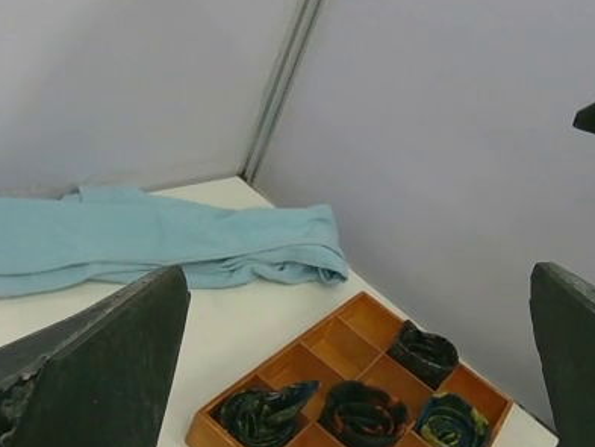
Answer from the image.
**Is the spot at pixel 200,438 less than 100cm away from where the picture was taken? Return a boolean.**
true

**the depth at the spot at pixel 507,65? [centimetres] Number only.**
82

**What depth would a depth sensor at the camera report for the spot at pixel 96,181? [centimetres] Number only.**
92

